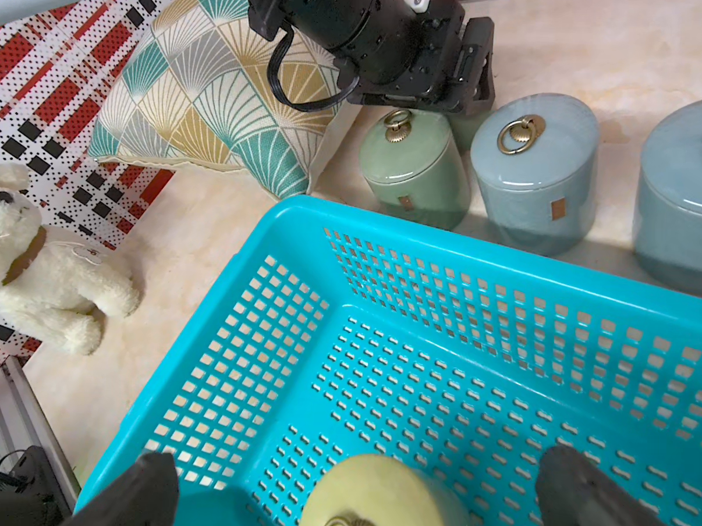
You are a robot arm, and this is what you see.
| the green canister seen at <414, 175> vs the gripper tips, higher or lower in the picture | Higher |
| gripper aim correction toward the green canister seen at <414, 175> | 4.6 cm right and 0.7 cm up |
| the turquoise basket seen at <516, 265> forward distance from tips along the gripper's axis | 11.9 cm |
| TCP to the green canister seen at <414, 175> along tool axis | 23.4 cm |
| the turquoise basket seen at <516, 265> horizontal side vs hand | Right |
